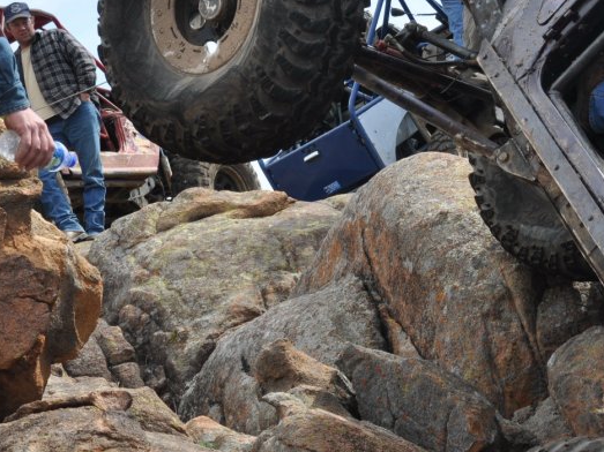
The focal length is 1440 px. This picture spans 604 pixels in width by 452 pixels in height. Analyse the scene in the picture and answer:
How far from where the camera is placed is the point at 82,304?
5.91m

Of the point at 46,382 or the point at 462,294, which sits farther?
the point at 462,294

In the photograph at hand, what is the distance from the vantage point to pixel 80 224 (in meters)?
11.5

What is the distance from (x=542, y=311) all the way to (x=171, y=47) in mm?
2271

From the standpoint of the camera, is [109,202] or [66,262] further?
[109,202]

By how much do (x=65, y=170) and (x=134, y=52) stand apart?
6.32 meters

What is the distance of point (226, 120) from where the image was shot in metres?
5.10

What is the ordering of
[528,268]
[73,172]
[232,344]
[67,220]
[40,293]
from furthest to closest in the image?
[73,172] > [67,220] > [232,344] > [528,268] > [40,293]

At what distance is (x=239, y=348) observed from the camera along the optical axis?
7.95 metres

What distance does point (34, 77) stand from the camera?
35.7 ft

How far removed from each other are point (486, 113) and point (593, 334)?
1.17 meters

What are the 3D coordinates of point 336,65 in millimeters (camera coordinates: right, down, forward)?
(121, -562, 5033)

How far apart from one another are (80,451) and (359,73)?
1.70 m

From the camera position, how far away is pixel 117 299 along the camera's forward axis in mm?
9604

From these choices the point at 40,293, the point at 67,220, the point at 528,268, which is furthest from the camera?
the point at 67,220

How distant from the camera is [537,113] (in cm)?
449

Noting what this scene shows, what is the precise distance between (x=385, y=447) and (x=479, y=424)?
0.65m

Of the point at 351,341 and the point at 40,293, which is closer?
the point at 40,293

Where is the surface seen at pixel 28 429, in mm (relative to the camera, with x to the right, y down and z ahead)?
(-888, 664, 4826)

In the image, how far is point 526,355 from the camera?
6.65 meters

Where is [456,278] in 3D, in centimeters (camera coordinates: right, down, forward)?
(76, 26, 708)

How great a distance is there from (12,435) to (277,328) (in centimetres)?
325

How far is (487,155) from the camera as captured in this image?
200 inches
